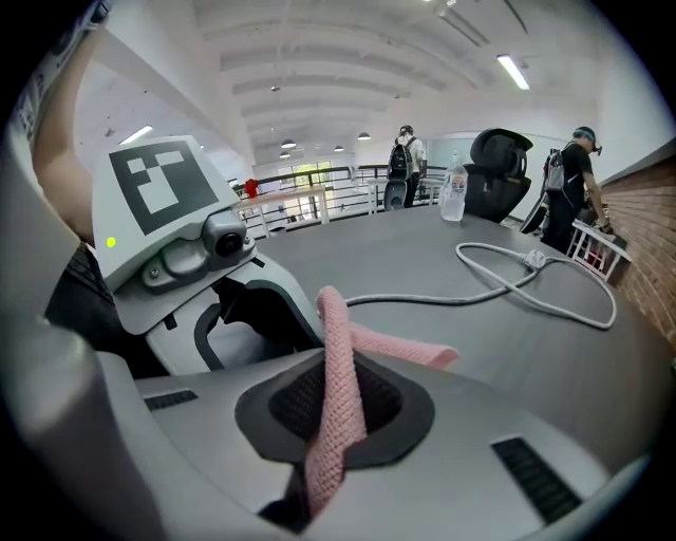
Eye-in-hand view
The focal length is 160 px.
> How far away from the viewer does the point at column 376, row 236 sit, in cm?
38.3
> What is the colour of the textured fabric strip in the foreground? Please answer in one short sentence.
The textured fabric strip is pink.
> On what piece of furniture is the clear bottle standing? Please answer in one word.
Table
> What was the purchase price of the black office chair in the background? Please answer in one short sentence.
The price of the chair cannot be determined from the photo.
